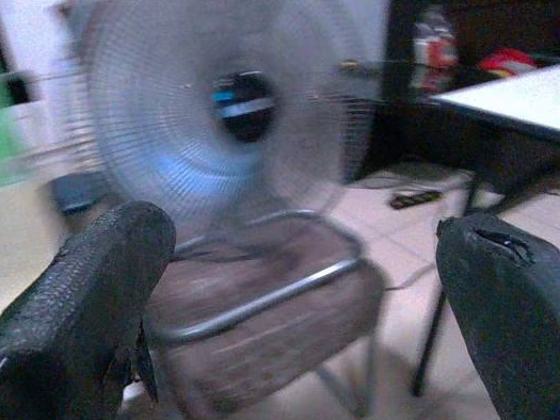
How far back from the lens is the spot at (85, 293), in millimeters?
64 mm
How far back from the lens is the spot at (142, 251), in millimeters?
87 mm
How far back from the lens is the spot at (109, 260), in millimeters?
71 mm
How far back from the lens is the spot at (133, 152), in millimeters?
548 mm
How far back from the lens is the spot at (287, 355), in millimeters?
643 mm
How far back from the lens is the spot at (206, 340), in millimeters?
592 mm
